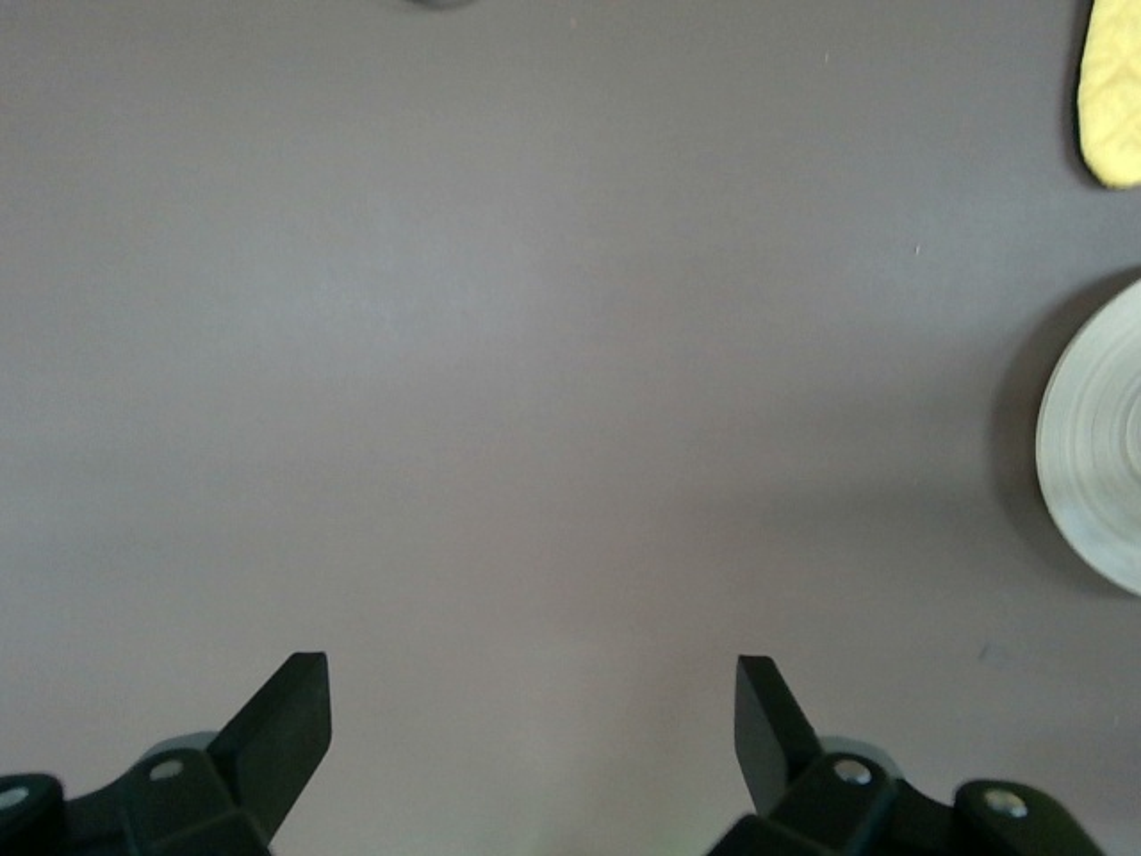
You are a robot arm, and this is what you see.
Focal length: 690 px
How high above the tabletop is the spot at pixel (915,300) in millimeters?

Its height is 0 millimetres.

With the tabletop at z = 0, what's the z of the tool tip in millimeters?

The drop is 480 millimetres.

